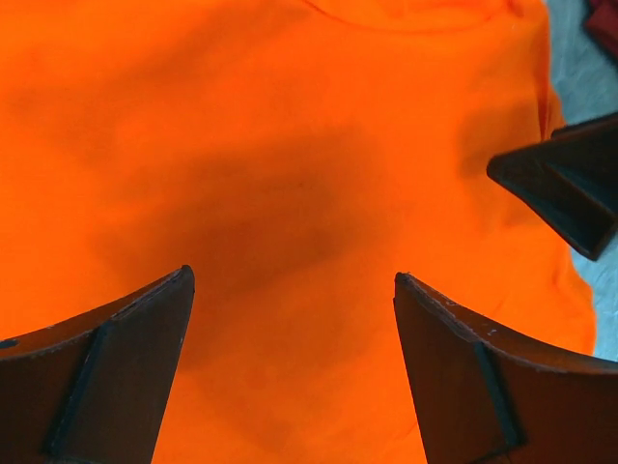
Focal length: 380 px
Q1. How much reach is still needed along the approach axis to get level with the orange cloth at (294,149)? Report lengths in mm. A rough figure will do. Reply in plain English.
A1. Something like 92mm.

Q2. Is the robot's tool lined up with the orange cloth, allowing 20mm of error?
A2. yes

